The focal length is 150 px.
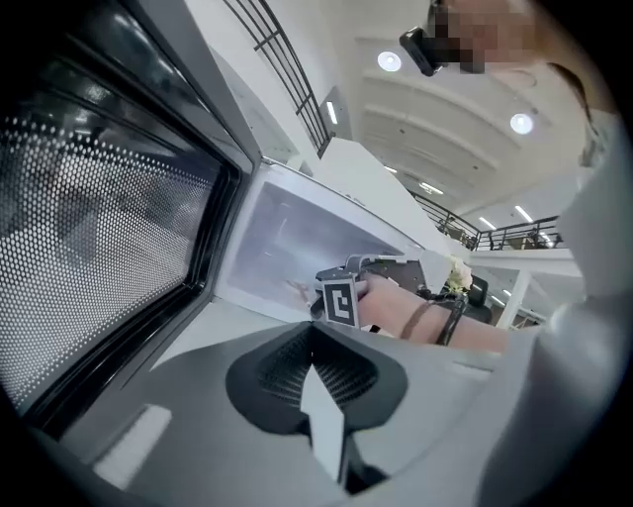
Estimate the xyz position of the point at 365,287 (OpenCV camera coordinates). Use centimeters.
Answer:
(6.5, 4.5, 18.0)

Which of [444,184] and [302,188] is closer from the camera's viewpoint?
[302,188]

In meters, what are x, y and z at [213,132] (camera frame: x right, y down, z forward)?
(-0.066, -0.078, 0.071)

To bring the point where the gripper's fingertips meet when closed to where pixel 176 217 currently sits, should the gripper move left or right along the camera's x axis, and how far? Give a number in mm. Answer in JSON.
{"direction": "left", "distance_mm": 125}

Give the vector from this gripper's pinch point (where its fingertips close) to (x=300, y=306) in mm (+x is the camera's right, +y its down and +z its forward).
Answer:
(-33, 49, 160)

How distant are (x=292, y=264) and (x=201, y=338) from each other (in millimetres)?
176

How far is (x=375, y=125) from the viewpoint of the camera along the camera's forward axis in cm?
382.6

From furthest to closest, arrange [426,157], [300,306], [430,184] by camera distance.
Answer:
[430,184], [426,157], [300,306]

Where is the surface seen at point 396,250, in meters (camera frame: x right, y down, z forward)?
(0.154, -0.004, 0.259)

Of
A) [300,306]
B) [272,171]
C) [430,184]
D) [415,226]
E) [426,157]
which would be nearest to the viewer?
[272,171]

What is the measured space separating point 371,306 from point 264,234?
0.183 meters

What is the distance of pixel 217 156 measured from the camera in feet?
0.321

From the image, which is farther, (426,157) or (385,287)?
(426,157)

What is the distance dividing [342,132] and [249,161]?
5.310 meters

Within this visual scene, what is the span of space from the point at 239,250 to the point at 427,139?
588.8 cm

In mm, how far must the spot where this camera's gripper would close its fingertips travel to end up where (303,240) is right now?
152

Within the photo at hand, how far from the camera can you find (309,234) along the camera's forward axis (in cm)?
23.8

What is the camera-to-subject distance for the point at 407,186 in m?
4.751

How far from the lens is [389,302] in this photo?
6.25 inches

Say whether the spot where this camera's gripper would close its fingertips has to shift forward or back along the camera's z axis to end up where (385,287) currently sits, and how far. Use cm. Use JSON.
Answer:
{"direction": "forward", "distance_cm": 6.2}

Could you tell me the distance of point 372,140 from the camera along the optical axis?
433.0 cm

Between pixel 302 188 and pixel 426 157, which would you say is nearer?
pixel 302 188

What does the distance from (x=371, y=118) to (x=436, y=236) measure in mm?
4145

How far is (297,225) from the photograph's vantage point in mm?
230

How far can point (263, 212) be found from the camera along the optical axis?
0.702 feet

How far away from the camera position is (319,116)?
9.639ft

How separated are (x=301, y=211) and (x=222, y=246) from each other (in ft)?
0.405
